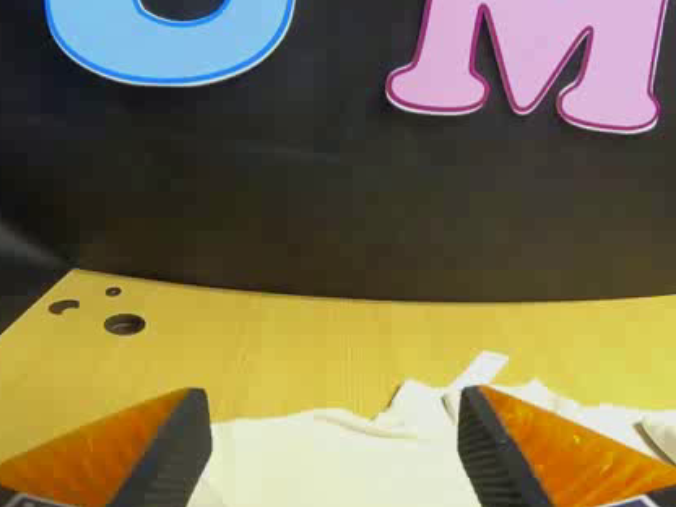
**Question:** What's the spatial distance between the wooden table at pixel (307,348) and point (169,465)? Roughly is fine.
**Answer:** approximately 509 millimeters

**Question:** What's the spatial distance between point (408,476) and point (515,392)? Roughly is fine.
**Answer:** approximately 187 millimeters

**Question:** What's the spatial distance between point (449,291) and point (260,137)? Roughly is fine.
**Answer:** approximately 365 millimeters

**Question:** What's the spatial distance between point (264,431) and point (649,215)? Roughly is fine.
**Answer:** approximately 587 millimeters

**Question:** How far from the camera would you say the wooden table at pixel (307,348) is? Roughly is fine.
**Answer:** approximately 624 millimeters

**Question:** Depth to point (264,431), please. Roughly is fine.
**Answer:** approximately 452 millimeters

**Question:** How much distance separates the camera from point (649,215)? Roughly is fine.
**Answer:** approximately 644 millimeters

**Question:** At what distance from the camera does point (260,137) appear? Roughly is fine.
**Answer:** approximately 590 millimeters

